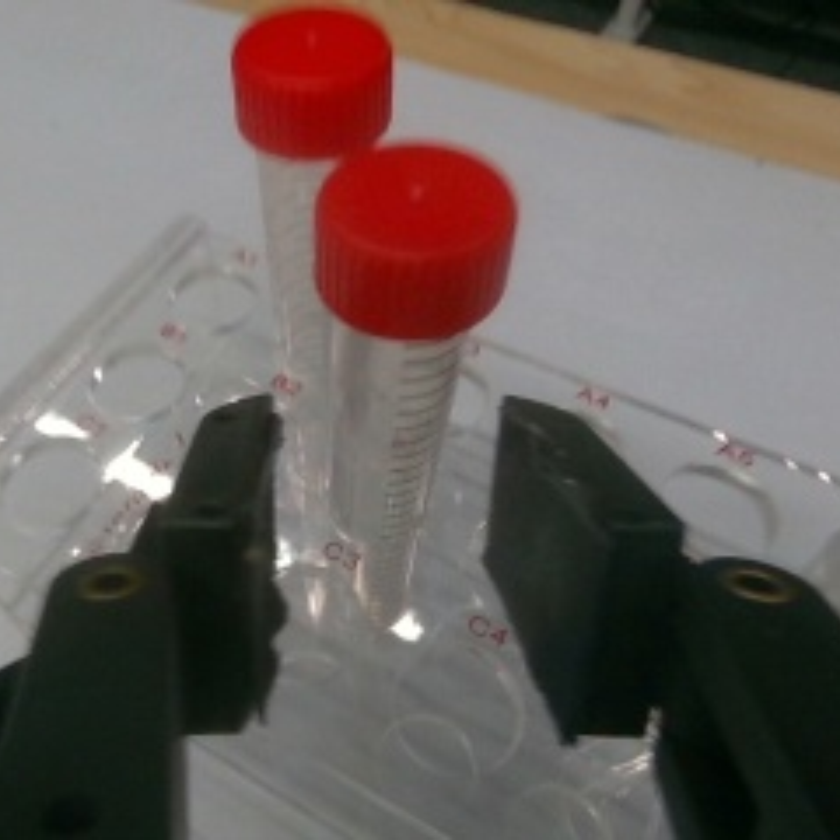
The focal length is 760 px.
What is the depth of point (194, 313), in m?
0.15
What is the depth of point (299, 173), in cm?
10.1
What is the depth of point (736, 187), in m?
0.27
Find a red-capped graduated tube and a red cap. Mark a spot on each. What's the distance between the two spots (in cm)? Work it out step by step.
Red-capped graduated tube: at (418, 208), depth: about 7.5 cm
Red cap: at (313, 54), depth: about 9.4 cm
Offset across the image: about 2.6 cm
Depth offset = 9.4 - 7.5 = 1.9 cm
Total distance = sqrt(offset across the image^2 + depth offset^2) = sqrt(2.6^2 + 1.9^2) = 3.2 cm
